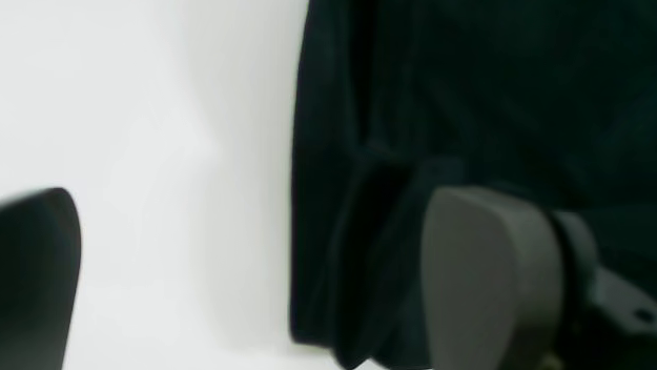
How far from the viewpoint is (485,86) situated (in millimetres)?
254

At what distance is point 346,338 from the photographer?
8.18 inches

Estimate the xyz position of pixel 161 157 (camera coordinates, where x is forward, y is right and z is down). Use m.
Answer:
(0.253, -0.075, -0.012)

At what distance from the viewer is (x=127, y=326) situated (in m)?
0.240

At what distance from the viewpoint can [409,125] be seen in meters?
0.254

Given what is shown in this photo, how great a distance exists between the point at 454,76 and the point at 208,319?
0.482 feet

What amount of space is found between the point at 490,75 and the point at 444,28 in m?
0.027

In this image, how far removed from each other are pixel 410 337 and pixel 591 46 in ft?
0.469

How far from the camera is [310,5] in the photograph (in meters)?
0.241

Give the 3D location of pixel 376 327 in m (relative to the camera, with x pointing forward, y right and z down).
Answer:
(0.204, 0.017, 0.051)

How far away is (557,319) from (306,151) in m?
0.165

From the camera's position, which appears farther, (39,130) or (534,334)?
(39,130)

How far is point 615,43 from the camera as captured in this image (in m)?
0.256

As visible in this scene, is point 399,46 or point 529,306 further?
point 399,46

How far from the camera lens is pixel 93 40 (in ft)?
0.862

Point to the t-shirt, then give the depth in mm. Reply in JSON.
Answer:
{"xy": [614, 87], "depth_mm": 254}

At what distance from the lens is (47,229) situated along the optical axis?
9.1 centimetres

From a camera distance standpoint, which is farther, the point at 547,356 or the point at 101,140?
the point at 101,140
